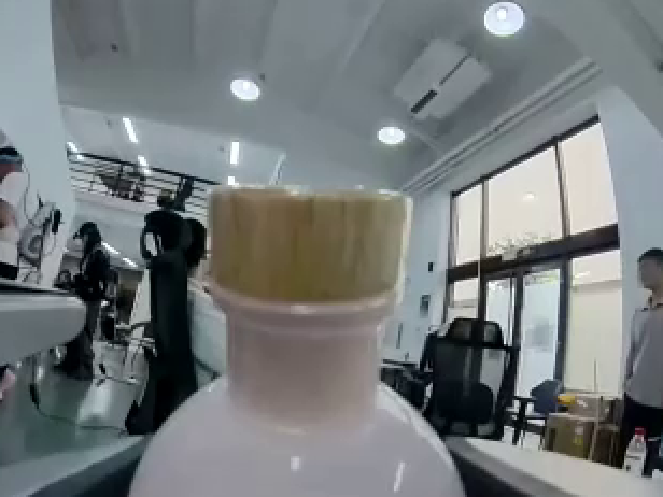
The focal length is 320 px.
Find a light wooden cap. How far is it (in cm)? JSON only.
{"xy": [278, 242], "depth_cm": 6.3}
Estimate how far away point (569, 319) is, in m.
3.566
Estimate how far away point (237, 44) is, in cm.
504.7
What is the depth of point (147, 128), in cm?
614.3
